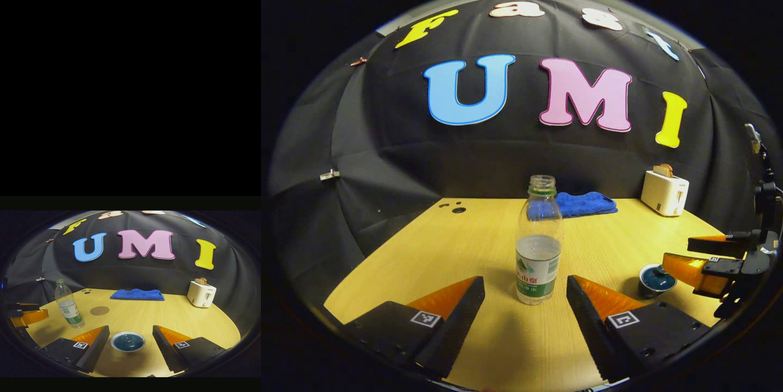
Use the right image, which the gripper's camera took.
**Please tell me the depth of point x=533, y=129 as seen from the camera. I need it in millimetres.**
531 mm

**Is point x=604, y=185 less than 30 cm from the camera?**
nope

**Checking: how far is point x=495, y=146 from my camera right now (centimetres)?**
55.8 cm

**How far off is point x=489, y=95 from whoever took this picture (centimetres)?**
46.7 cm

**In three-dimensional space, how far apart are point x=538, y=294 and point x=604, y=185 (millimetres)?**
556 mm

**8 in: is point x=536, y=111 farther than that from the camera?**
yep

